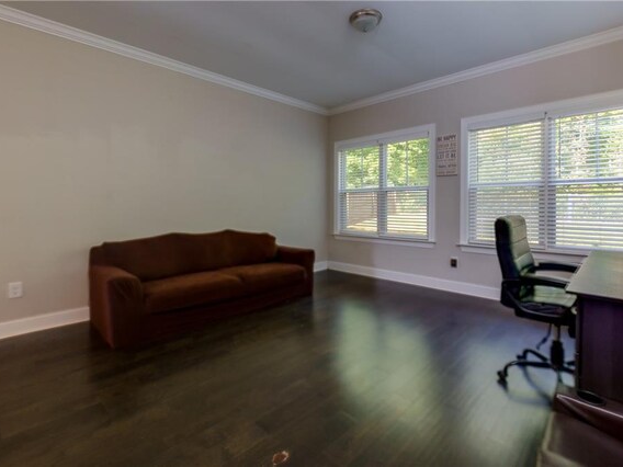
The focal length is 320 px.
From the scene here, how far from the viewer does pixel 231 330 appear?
2984 millimetres

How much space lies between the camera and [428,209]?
4.28 metres

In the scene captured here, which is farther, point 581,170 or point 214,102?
point 214,102

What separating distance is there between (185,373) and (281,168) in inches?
130

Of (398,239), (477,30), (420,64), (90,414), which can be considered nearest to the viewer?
(90,414)

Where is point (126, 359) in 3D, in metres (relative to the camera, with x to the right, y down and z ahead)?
(-1.36, 0.93, 2.45)

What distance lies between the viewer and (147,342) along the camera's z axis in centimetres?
275

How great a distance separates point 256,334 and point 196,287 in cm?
71

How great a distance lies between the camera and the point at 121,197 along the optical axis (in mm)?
3436

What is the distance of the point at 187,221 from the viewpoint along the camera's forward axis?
392 centimetres

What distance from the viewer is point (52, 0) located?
2.63 m

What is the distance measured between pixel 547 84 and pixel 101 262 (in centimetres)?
483

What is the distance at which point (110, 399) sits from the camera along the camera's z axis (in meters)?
1.93

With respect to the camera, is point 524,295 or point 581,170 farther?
point 581,170

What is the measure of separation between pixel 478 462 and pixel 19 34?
14.6 feet

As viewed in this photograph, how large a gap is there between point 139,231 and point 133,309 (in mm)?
1182

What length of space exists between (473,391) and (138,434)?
1.86 m

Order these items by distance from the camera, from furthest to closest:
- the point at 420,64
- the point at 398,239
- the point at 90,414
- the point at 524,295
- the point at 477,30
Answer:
the point at 398,239
the point at 420,64
the point at 477,30
the point at 524,295
the point at 90,414

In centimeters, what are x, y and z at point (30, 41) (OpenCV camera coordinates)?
(-243, -167, 290)

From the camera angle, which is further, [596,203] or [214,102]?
[214,102]

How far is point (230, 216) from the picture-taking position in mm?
4339

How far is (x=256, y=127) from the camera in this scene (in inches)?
178

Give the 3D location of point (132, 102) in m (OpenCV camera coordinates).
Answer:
(-1.87, -1.37, 3.46)
